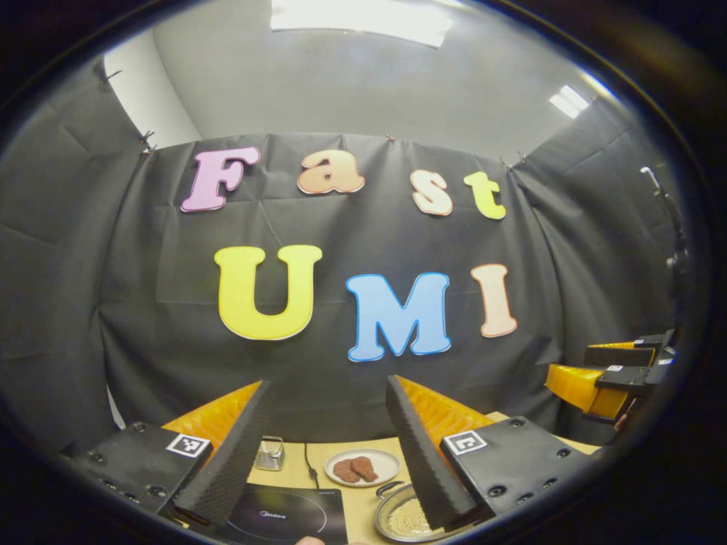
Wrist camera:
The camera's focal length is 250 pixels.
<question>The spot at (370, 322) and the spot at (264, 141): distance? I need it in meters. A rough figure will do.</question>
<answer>0.95 m.</answer>
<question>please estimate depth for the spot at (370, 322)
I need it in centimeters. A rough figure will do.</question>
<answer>70 cm.</answer>
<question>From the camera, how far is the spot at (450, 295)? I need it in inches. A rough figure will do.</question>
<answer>31 in.</answer>
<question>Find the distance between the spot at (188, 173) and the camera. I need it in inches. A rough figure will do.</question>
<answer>28 in.</answer>
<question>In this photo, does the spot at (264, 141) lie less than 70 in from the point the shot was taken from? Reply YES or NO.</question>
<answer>YES.</answer>
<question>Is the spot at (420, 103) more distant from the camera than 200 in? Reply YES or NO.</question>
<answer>NO.</answer>
